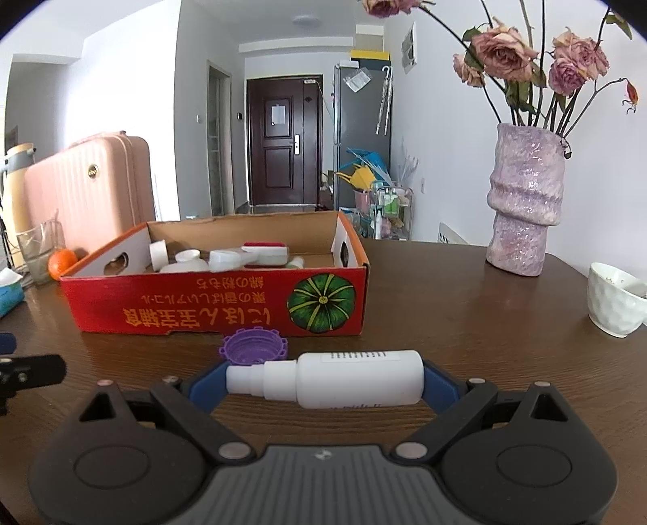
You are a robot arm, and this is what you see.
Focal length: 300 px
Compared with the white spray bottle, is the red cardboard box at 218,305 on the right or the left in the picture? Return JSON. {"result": "left"}
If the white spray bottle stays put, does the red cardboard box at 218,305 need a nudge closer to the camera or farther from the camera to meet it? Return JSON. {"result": "closer"}
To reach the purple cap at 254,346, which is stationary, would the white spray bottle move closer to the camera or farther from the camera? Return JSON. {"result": "farther"}
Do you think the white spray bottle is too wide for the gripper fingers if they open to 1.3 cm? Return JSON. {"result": true}
